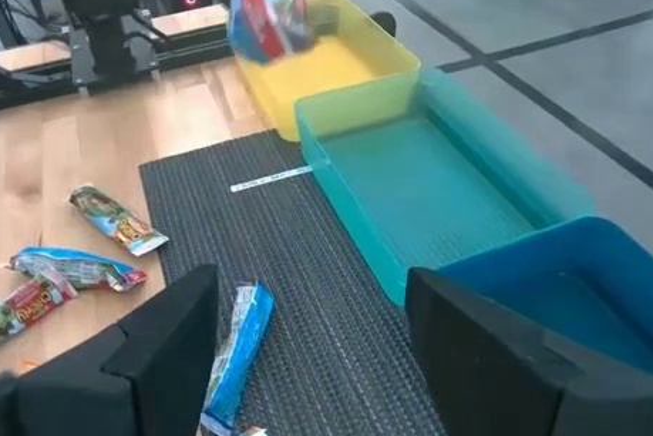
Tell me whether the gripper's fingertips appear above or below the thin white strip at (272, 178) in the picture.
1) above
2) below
2)
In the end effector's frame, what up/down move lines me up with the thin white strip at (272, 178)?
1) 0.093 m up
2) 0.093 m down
2)
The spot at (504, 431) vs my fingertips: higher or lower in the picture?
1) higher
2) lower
2)
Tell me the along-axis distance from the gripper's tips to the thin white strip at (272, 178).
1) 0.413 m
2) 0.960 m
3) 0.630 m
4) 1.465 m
1)
